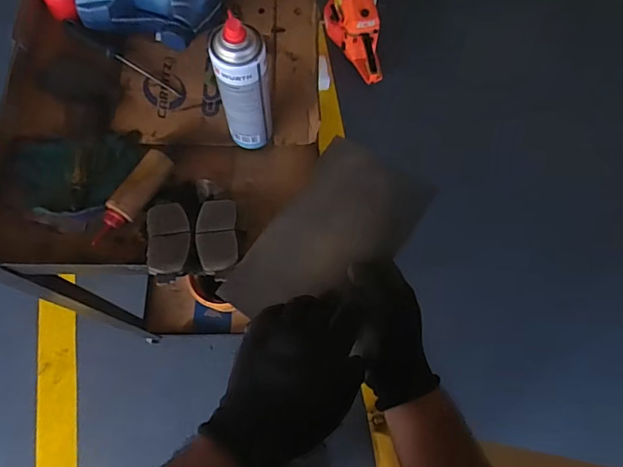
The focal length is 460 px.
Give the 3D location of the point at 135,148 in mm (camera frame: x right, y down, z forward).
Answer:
(-269, -130, 712)

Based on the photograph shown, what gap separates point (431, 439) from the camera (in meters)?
0.405

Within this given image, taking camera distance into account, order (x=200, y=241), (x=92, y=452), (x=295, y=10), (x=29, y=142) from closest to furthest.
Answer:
(x=200, y=241)
(x=29, y=142)
(x=295, y=10)
(x=92, y=452)

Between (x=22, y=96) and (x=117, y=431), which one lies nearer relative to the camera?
(x=22, y=96)

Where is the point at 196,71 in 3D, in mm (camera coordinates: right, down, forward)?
(-191, -271, 771)

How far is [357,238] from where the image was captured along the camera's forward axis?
49.1 cm

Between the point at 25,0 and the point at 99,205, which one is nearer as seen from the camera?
the point at 99,205

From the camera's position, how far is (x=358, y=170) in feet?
1.679

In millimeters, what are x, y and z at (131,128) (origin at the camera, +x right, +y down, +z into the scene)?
(-283, -165, 731)

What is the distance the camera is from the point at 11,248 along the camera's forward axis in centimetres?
63.2

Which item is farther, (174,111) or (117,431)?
(117,431)

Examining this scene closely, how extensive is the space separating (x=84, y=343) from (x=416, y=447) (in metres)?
1.262

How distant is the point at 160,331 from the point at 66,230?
812mm

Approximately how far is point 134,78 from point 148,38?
0.287 ft

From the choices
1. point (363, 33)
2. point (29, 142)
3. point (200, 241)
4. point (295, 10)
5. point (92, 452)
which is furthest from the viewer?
point (363, 33)

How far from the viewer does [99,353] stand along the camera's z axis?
54.83 inches

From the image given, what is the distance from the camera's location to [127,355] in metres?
1.400

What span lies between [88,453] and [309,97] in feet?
3.971

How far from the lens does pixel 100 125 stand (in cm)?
72.1

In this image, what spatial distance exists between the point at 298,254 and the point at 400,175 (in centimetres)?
13.9

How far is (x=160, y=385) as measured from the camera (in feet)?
4.585

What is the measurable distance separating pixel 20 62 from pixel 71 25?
10.3 centimetres

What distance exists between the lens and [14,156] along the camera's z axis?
67.4 centimetres
